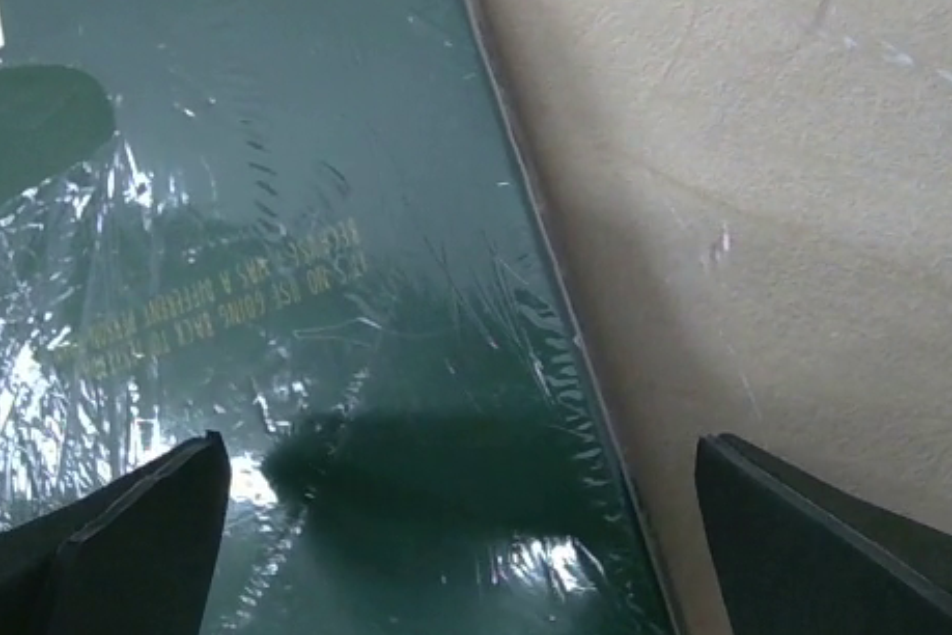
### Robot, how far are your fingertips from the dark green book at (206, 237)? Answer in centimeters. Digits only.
6.4

